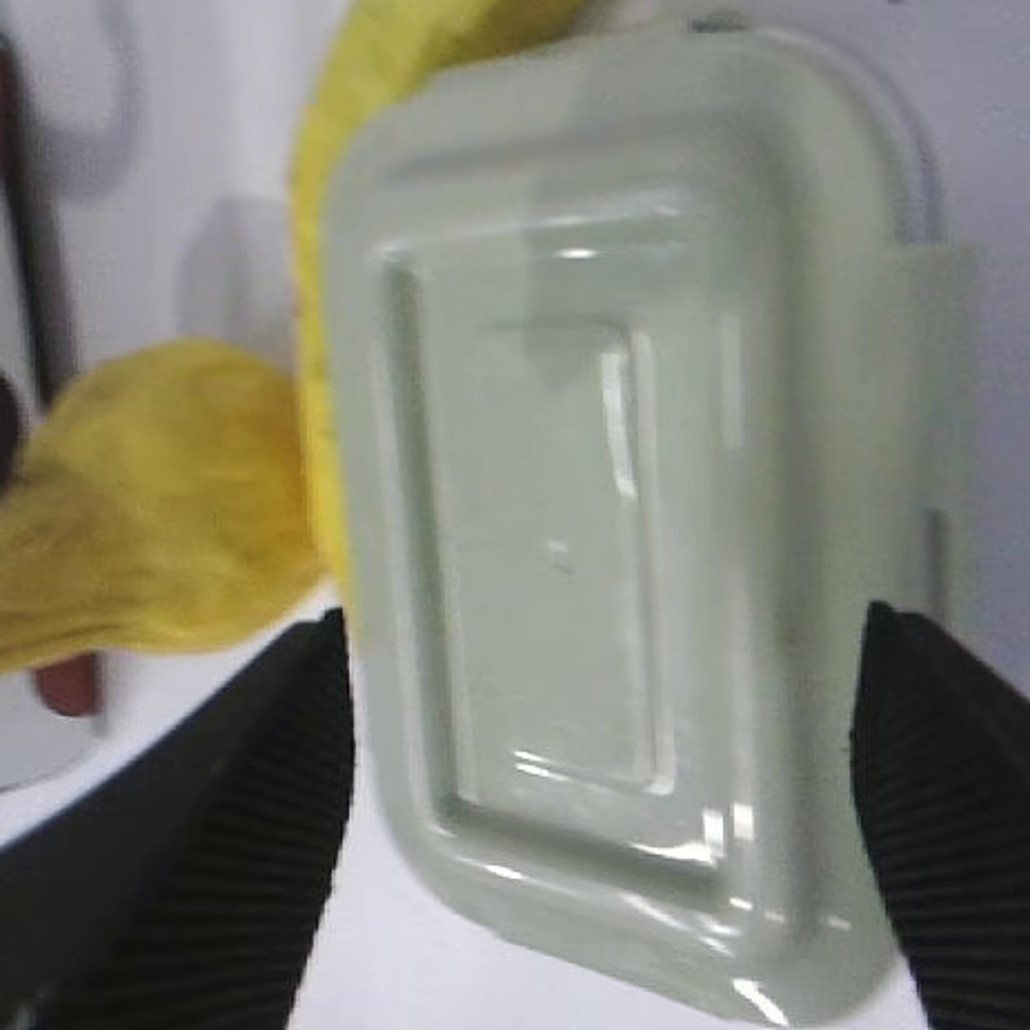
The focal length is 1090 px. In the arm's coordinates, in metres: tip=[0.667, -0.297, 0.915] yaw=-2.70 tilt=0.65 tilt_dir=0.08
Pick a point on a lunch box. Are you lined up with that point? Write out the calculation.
Lunch box: pixel (637, 541)
Spot straight below the gripper: (756, 587)
Offset right in the image ≈ -0.021 m
Offset up in the image ≈ 0.003 m
Image right, in the arm's axes = (cos(yaw), sin(yaw)) = (cos(-2.70), sin(-2.70)) = (-0.904, -0.427)
Image up, in the arm's axes = (-sin(yaw), cos(yaw)) = (0.427, -0.904)
Move = offset right * image right + offset up * image up = -0.021 * (-0.904, -0.427) + 0.003 * (0.427, -0.904) = (0.020, 0.006) m
New position = tip + move = (0.667, -0.297) + (0.020, 0.006) = (0.687, -0.291) m
Distance to move = sqrt(0.020^2 + 0.006^2) = 0.021 m
Lined up (within 0.02 m)? 0.021 >= 0.02, so no
